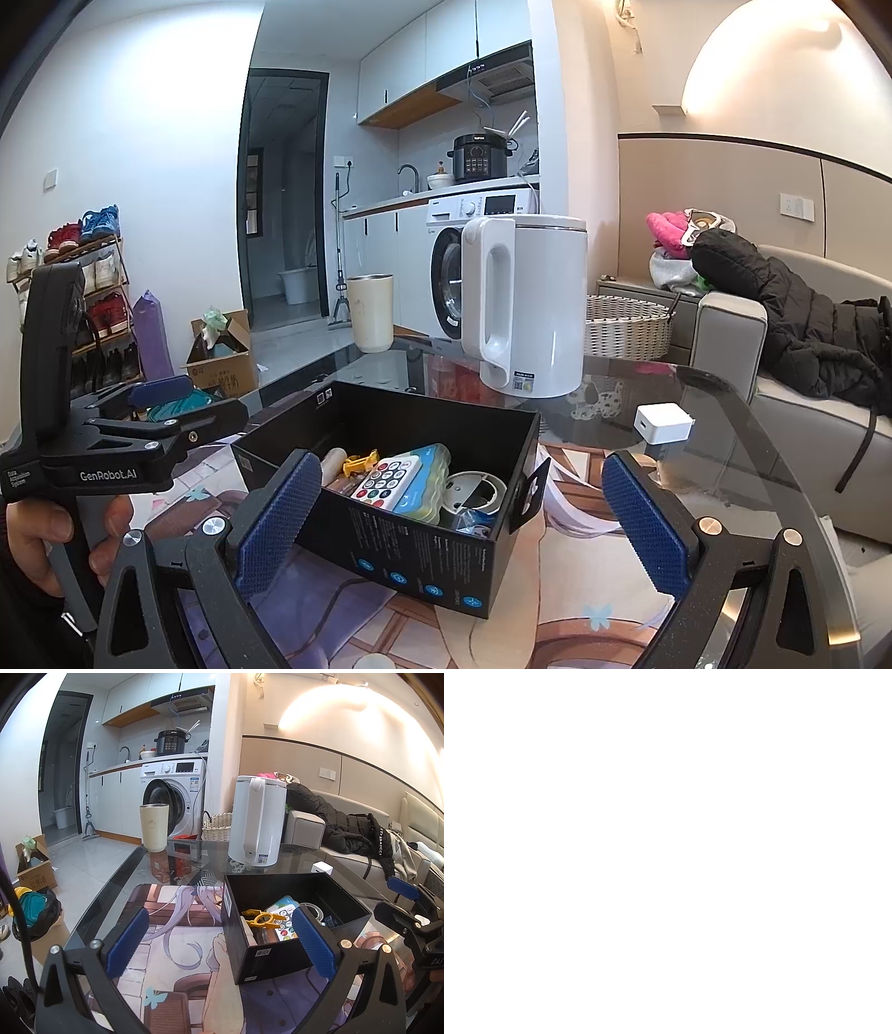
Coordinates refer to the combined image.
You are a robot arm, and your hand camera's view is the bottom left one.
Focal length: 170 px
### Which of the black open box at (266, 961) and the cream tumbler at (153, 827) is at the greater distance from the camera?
The cream tumbler, it's more distant.

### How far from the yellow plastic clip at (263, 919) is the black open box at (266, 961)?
Looks like 0.092 metres.

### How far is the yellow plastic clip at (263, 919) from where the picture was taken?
I'd estimate 0.219 metres.

